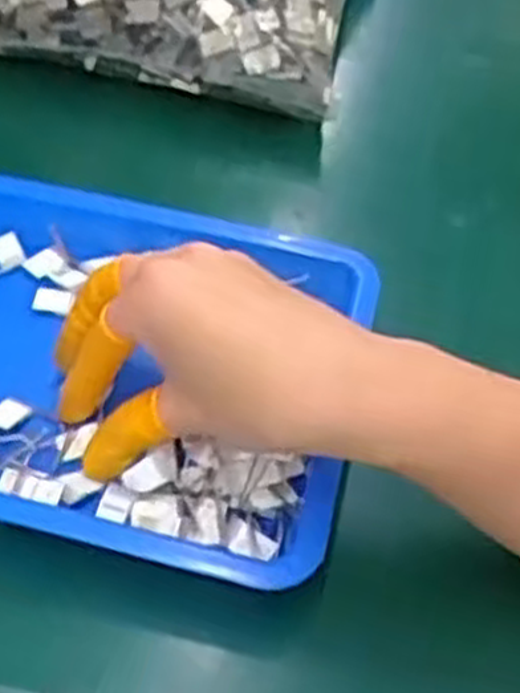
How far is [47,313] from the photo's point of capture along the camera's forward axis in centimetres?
45.3

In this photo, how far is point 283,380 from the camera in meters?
0.334

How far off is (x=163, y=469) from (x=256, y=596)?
6.1 centimetres

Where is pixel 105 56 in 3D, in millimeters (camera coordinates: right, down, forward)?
(-83, -156, 551)

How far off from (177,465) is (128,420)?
27 mm

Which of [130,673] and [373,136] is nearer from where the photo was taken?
[130,673]

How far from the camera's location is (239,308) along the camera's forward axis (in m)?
0.346

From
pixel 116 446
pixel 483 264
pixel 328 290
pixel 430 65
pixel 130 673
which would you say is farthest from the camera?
pixel 430 65

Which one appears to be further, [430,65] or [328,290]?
[430,65]

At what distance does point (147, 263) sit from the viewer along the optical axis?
0.351 meters

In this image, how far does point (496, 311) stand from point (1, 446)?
0.851 feet

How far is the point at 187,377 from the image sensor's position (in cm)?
35.3

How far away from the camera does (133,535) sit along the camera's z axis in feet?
1.179

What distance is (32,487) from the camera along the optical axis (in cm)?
38.5

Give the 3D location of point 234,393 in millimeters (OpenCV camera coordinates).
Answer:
(-9, 15, 342)

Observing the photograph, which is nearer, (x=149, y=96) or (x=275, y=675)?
(x=275, y=675)

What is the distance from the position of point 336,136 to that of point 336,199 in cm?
3.6

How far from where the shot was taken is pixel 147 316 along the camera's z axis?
34.8cm

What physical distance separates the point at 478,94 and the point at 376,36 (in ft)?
0.292

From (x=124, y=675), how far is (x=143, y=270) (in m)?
0.136

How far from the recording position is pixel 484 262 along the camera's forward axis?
1.724 feet

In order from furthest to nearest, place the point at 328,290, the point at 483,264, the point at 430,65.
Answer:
the point at 430,65 > the point at 483,264 > the point at 328,290

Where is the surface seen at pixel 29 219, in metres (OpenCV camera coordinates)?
(-0.107, -0.059, 0.475)
